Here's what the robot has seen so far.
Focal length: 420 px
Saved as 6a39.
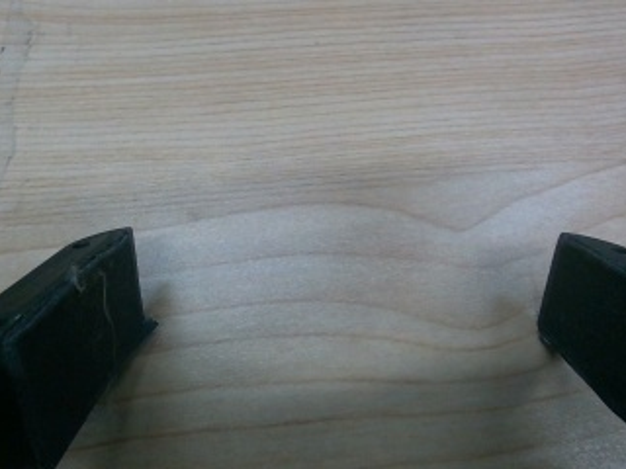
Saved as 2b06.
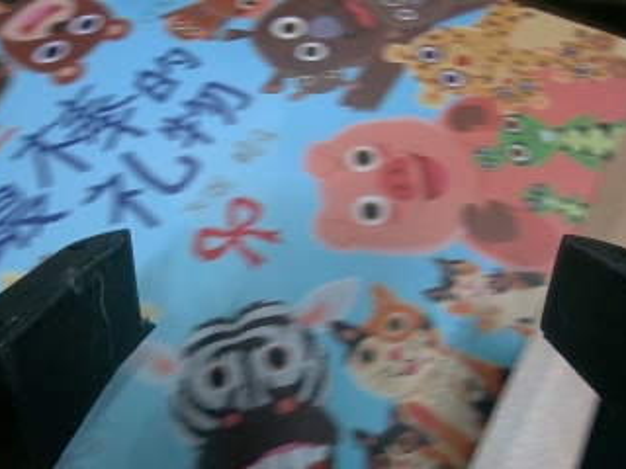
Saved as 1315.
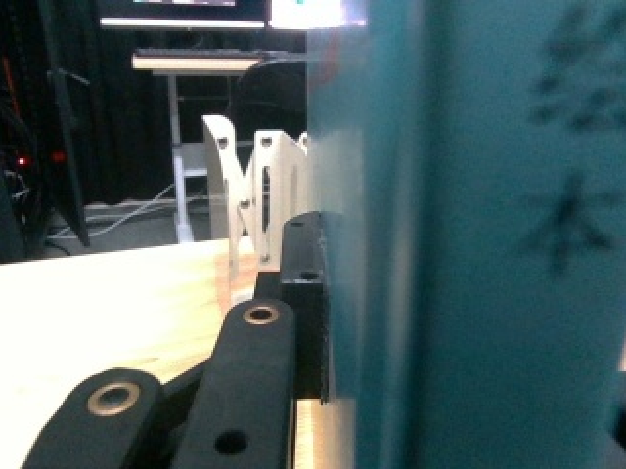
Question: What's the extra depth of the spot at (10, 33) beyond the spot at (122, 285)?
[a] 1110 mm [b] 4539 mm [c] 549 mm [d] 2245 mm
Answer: a

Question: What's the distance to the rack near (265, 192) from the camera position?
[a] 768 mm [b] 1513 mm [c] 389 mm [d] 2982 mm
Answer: c

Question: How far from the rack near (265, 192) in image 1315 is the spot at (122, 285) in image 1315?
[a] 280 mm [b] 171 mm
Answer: b

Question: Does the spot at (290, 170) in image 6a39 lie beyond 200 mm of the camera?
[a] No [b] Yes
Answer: a

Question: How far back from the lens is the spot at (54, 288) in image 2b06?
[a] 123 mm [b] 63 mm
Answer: b

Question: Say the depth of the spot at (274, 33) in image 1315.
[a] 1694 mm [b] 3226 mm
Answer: a

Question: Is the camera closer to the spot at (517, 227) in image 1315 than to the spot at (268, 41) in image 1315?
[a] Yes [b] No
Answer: a

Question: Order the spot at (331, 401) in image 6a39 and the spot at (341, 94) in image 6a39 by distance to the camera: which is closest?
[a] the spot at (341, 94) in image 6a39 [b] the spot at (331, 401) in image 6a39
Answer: b

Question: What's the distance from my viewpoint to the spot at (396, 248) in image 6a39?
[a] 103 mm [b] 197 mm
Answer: a

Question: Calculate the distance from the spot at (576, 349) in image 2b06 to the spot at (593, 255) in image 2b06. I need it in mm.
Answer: 17 mm

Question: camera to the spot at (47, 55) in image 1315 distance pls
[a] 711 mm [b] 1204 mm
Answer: b

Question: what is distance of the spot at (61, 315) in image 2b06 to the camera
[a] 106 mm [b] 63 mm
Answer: b

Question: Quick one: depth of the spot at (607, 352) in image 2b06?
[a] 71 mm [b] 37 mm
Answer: a

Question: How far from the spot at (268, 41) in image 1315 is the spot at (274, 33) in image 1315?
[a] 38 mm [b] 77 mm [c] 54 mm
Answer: a

